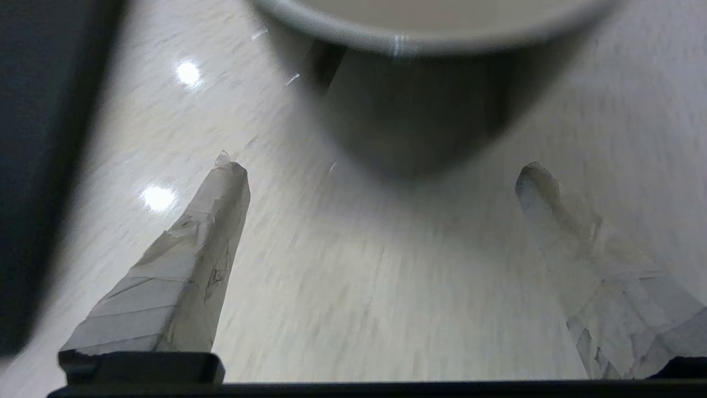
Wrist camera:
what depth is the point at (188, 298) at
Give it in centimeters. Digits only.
7

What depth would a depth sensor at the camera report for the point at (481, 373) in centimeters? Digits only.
13

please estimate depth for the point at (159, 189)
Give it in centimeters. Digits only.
16

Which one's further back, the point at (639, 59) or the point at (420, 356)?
point at (639, 59)

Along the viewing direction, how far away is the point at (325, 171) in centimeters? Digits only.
16

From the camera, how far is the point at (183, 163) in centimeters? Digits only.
17

